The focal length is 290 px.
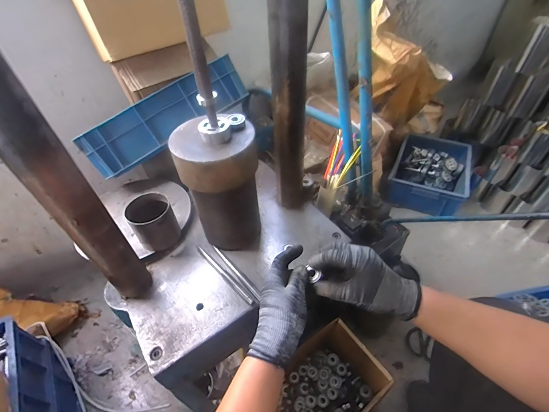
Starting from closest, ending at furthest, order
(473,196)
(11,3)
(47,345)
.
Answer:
(11,3) → (47,345) → (473,196)

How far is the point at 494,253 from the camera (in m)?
1.11

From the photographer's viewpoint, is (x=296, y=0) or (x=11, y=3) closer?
(x=296, y=0)

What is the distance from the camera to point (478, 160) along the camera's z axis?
1.38 metres

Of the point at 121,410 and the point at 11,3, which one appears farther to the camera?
the point at 121,410

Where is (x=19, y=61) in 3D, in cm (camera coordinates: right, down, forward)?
(-63.5, -36.0, 72.4)

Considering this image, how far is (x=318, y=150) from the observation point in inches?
37.40

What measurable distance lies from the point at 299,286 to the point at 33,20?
0.89 m

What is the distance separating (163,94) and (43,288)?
2.852 feet

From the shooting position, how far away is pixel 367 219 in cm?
80.0

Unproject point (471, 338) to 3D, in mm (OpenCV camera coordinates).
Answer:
(263, 176, 386)

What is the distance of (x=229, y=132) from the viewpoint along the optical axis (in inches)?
19.42

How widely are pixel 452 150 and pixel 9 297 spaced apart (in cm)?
179.4

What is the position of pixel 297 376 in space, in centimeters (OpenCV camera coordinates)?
(6.5, 47.1, 80.4)

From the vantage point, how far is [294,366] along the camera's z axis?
0.82 metres

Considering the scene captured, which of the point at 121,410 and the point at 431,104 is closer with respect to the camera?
the point at 121,410

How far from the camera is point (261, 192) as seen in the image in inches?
29.79

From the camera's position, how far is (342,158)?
0.74m

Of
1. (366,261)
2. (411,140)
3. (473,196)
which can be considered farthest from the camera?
(411,140)

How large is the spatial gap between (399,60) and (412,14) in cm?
68.7

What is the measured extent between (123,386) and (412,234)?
1094 millimetres

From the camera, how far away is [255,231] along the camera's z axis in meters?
0.65

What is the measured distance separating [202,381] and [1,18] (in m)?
0.97
